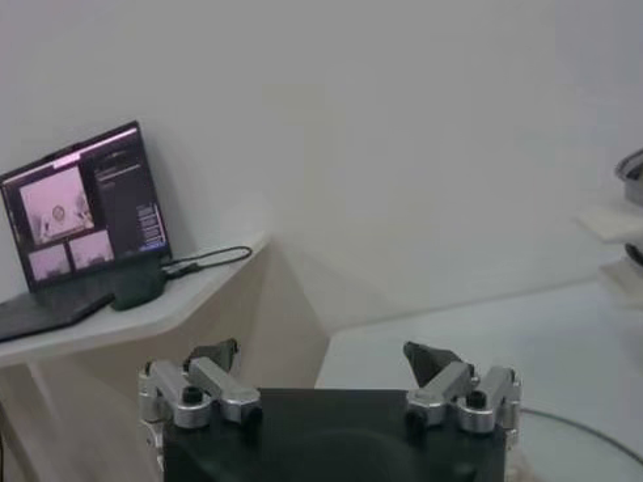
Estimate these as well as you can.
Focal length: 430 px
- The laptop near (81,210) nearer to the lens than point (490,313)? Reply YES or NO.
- NO
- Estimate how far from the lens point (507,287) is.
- About 0.703 m.
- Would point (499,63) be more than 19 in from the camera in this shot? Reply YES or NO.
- YES
